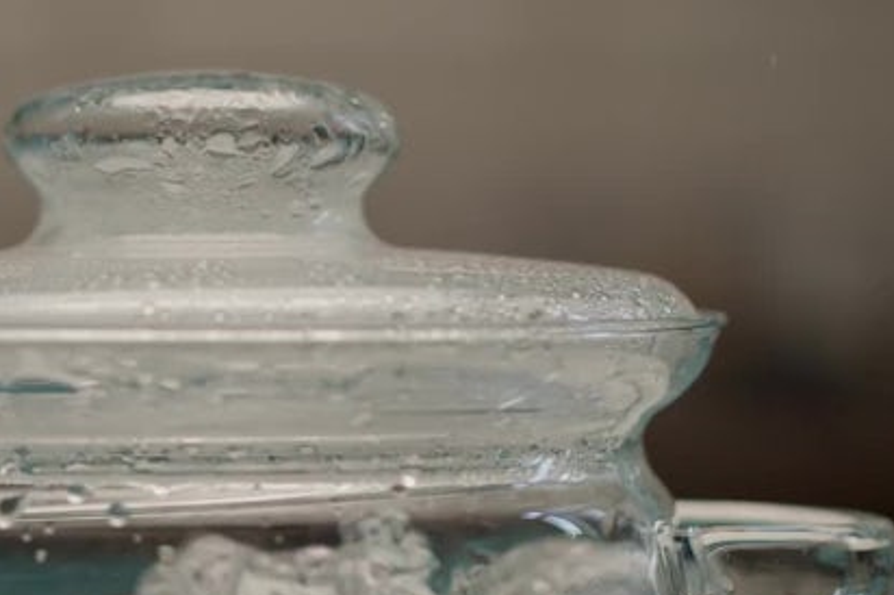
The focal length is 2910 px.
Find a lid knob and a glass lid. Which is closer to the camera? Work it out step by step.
Lid knob: at (202, 157), depth ≈ 48.0 cm
Glass lid: at (187, 326), depth ≈ 42.2 cm
Comparison: 42.2 < 48.0
Answer: glass lid
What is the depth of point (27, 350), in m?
0.42
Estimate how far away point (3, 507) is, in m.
0.44
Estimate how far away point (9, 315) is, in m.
0.43
